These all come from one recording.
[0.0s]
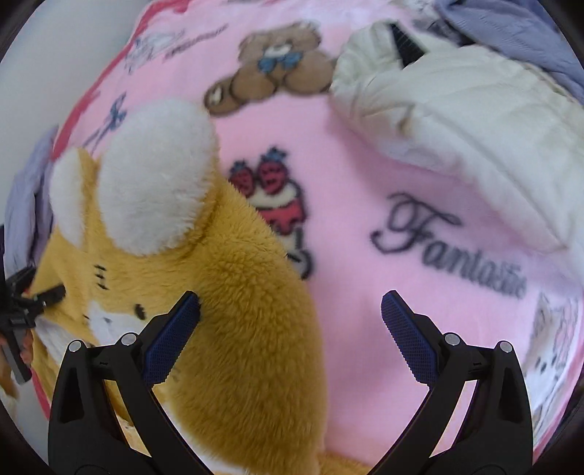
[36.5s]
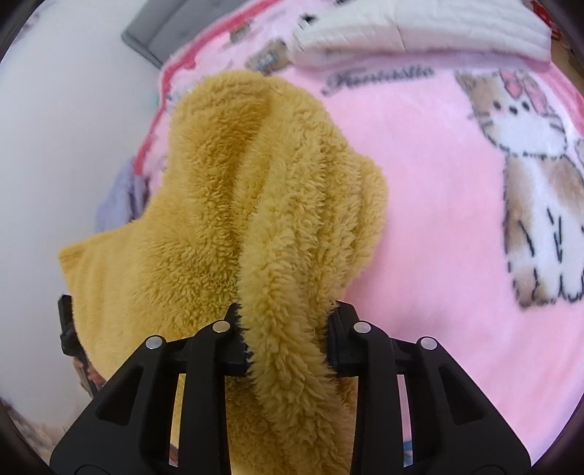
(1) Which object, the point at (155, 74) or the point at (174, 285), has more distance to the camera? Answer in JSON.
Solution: {"value": "point at (155, 74)"}
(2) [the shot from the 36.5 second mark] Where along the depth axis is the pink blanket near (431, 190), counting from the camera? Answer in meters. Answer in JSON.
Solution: {"value_m": 0.187}
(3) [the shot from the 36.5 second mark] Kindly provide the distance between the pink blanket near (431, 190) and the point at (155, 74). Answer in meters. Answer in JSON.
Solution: {"value_m": 1.826}
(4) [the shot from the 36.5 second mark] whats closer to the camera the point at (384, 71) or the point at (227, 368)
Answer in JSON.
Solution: {"value": "point at (227, 368)"}
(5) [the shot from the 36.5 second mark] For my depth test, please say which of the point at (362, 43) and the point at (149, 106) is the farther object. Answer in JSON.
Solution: {"value": "point at (149, 106)"}
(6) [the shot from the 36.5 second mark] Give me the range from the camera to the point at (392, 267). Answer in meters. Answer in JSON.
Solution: {"value_m": 0.191}
